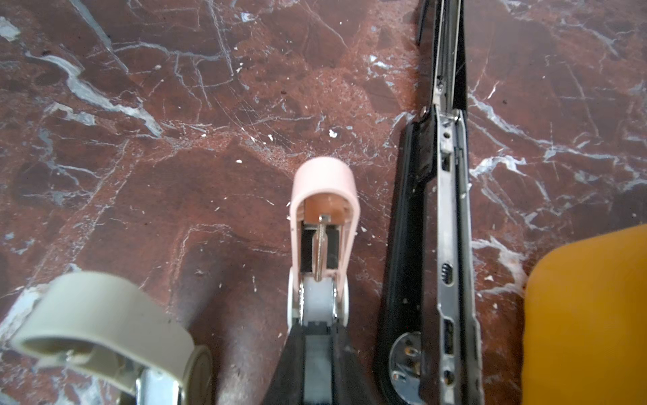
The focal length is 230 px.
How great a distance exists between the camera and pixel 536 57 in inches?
7.29

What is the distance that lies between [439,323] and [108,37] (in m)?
0.280

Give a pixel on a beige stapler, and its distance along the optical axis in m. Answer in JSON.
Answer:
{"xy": [101, 316], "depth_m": 0.060}

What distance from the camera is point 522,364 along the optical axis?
119mm

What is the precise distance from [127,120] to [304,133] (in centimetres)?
11.9

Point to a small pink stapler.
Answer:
(324, 217)

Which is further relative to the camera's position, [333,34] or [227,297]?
[333,34]

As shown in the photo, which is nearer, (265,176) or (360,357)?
(360,357)

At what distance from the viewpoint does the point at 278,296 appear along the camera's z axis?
0.124 metres

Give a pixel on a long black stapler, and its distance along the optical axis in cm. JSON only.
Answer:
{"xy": [445, 210], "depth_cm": 11.1}

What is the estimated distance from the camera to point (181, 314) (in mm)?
120

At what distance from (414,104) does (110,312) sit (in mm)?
192

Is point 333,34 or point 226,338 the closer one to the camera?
point 226,338

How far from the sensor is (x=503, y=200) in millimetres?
146

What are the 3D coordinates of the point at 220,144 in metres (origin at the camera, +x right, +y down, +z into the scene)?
(-0.062, -0.037, 0.151)

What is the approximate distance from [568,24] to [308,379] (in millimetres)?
322

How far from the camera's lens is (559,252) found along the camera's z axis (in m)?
0.121

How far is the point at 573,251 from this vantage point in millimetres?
113

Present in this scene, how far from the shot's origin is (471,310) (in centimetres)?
9.6

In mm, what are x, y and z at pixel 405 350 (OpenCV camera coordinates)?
(44, 67, 111)
